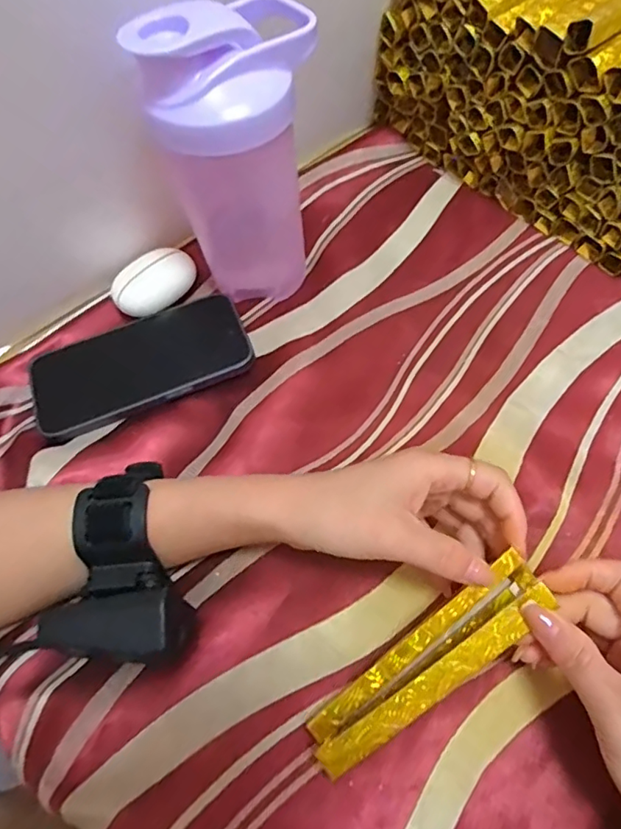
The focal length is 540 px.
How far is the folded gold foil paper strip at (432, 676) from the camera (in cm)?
25.7
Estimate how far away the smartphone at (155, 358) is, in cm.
37.9
